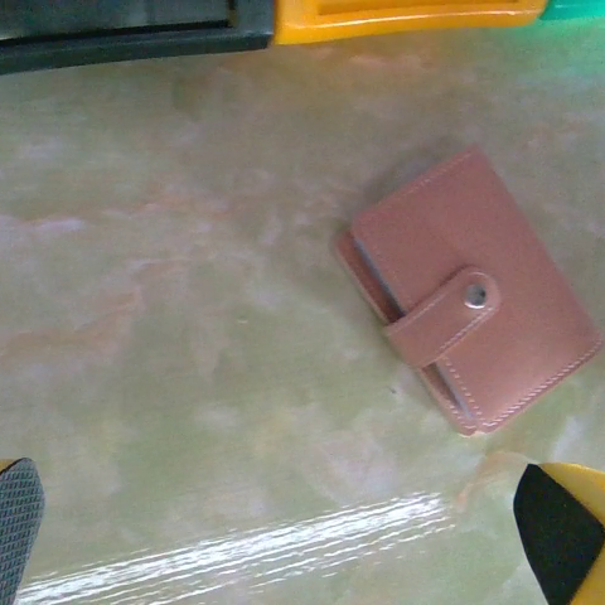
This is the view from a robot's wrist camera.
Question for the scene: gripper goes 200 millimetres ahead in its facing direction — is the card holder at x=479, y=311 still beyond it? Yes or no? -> no
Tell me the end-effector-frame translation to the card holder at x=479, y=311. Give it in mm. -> It's 79 millimetres to the right, 27 millimetres down and 103 millimetres forward in the gripper's frame.
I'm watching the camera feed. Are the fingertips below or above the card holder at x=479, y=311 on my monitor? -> In the picture, the fingertips are below the card holder at x=479, y=311.
